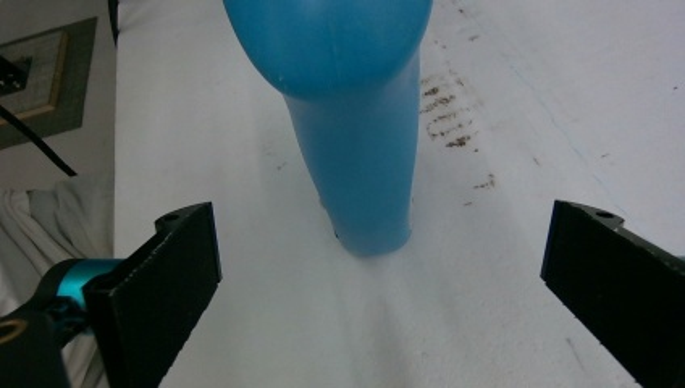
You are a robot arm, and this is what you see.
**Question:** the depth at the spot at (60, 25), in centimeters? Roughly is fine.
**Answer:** approx. 152 centimeters

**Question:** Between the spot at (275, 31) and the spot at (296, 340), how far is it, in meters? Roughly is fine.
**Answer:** approx. 0.17 meters

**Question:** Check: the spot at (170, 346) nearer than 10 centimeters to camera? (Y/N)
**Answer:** Y

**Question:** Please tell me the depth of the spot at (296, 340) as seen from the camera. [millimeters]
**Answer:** approx. 191 millimeters

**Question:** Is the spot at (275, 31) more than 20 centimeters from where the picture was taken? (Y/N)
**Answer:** N

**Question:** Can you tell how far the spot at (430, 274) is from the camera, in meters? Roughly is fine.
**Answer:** approx. 0.20 meters

